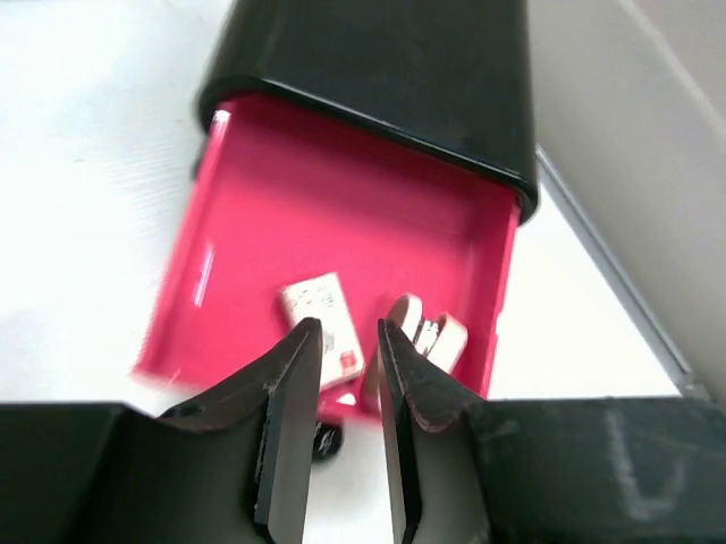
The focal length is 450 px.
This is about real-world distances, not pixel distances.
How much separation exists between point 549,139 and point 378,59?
15.80 inches

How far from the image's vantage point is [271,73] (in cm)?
21.0

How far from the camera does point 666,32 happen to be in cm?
42.8

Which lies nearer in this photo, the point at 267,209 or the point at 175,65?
the point at 267,209

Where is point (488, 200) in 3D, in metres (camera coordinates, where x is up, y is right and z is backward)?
(0.047, 0.073, -0.264)

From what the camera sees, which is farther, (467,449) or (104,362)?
(104,362)

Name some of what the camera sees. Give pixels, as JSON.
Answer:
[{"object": "small white box", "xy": [328, 330]}]

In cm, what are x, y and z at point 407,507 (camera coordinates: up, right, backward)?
(-3.5, 0.6, -6.7)

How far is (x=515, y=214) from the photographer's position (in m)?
0.26

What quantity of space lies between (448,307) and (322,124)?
0.13 m

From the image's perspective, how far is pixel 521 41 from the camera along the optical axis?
0.29 meters

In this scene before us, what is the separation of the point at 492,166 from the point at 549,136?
1.247 feet

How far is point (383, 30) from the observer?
9.70 inches

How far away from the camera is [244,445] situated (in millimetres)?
61

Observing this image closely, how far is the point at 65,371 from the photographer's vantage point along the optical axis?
0.28 metres

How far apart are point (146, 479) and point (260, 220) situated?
21.0 cm

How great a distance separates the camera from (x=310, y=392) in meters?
0.12

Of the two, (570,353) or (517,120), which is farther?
(570,353)
